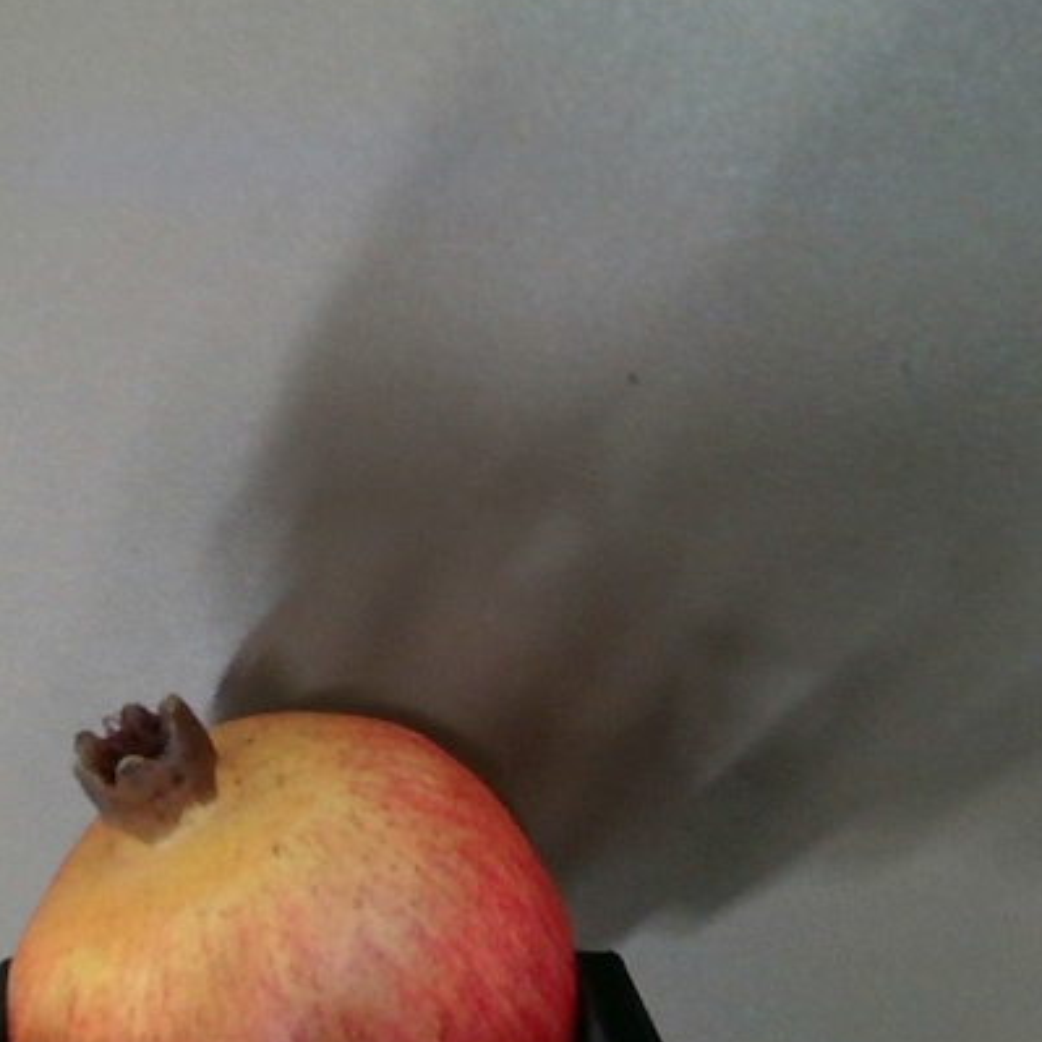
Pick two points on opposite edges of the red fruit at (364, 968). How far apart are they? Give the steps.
Physical span ≈ 7.1 cm
Edges: (11, 968), (573, 968)
Apparent span = 573 − 11 = 562 px
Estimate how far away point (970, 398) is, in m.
0.117
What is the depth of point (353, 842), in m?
0.119
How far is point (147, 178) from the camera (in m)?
0.134
